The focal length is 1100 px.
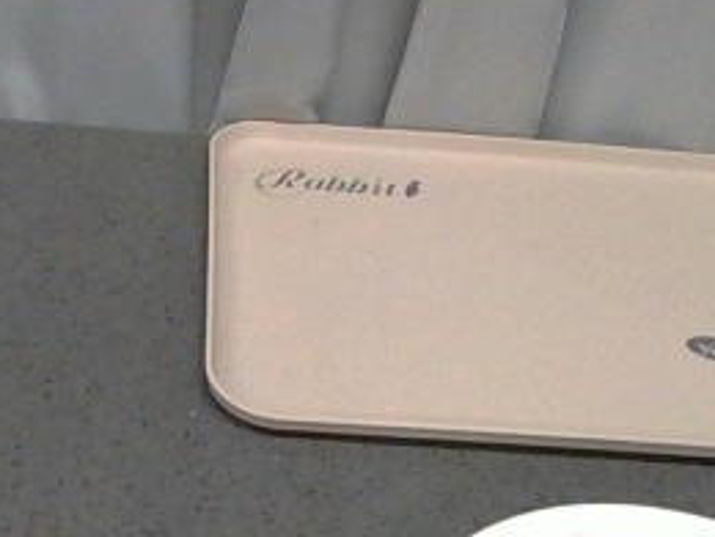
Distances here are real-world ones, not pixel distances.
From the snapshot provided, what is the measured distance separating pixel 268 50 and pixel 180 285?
17.2cm

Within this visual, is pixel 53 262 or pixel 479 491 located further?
pixel 53 262

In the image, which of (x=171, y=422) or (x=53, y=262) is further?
(x=53, y=262)

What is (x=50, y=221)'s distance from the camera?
0.594m

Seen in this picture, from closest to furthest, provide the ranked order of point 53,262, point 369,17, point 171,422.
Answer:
point 171,422 → point 53,262 → point 369,17

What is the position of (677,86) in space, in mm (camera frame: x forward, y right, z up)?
(711, 193, 112)

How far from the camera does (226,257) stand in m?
0.588

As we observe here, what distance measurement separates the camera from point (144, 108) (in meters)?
0.680

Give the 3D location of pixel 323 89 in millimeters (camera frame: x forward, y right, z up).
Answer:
(685, -22, 111)

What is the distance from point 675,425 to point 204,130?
12.99 inches

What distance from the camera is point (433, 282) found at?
1.975ft

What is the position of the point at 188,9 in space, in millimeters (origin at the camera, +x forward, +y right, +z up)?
(643, -101, 154)

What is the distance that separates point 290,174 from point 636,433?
251 millimetres

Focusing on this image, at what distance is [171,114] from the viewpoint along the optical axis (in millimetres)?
684

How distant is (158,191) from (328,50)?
0.135 metres

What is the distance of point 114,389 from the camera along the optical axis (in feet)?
1.613

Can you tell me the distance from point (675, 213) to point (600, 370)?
0.178m

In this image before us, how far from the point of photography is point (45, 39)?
0.650 metres

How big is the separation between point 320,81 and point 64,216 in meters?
0.183

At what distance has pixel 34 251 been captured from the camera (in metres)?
0.567

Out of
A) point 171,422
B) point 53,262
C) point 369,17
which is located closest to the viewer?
point 171,422

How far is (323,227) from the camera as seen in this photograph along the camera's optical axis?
2.055 ft
